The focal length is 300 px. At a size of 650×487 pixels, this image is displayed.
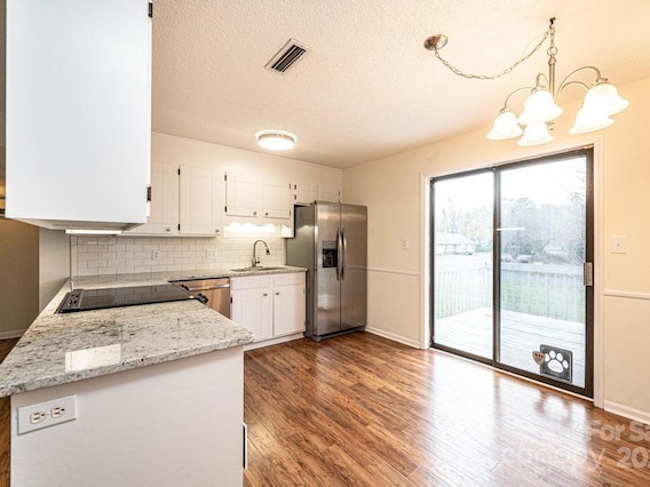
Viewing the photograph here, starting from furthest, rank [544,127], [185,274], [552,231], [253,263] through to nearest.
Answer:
1. [253,263]
2. [185,274]
3. [552,231]
4. [544,127]

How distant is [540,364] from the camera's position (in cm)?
262

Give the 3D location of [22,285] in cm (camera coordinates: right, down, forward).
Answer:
(-398, 55, 408)

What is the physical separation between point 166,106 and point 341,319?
3.09 metres

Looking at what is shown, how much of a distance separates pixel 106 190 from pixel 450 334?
354cm

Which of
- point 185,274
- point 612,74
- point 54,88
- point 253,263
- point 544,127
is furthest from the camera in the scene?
point 253,263

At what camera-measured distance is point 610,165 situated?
219cm

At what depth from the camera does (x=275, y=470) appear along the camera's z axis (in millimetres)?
1698

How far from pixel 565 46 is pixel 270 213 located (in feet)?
10.7

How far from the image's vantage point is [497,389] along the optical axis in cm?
254

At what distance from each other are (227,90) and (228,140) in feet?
3.99

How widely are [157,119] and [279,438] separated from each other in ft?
9.85

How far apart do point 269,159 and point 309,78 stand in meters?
2.06

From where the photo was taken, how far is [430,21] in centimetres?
155

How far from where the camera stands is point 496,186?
2.96 metres

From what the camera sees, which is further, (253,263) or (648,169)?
(253,263)

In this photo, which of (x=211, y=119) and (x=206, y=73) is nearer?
(x=206, y=73)

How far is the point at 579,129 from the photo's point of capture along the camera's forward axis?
1403mm

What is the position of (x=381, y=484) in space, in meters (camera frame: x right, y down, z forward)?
(0.31, 1.29, 1.57)

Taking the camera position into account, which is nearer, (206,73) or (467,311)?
(206,73)

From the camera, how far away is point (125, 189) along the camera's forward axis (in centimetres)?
114

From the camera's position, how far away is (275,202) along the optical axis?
4074 millimetres

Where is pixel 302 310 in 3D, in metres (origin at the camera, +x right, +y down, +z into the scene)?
(-0.29, 0.89, 3.95)
